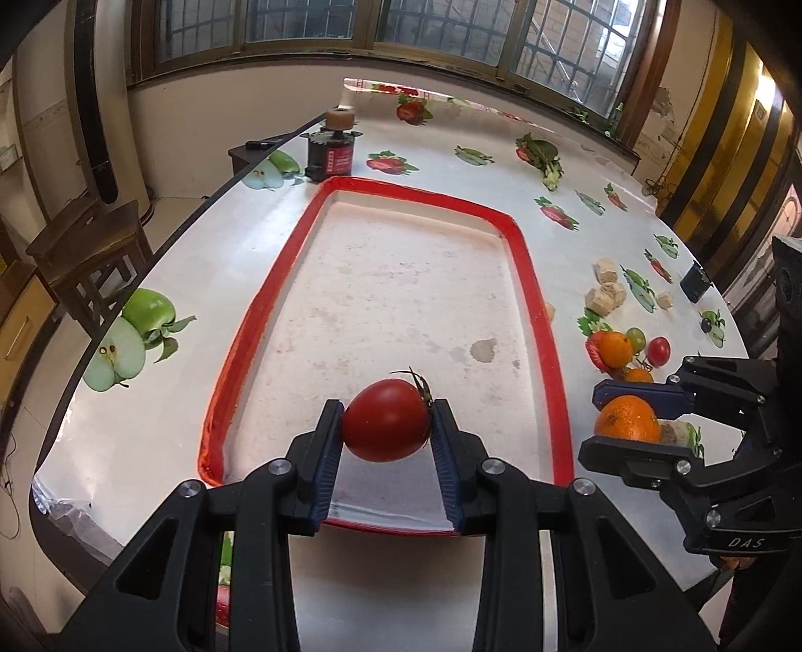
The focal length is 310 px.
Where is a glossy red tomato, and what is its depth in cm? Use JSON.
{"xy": [385, 422], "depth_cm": 10.5}
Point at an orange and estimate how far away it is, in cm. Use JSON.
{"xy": [614, 345], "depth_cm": 22.6}
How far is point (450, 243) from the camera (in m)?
0.297
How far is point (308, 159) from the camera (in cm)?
32.9
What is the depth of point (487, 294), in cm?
26.2
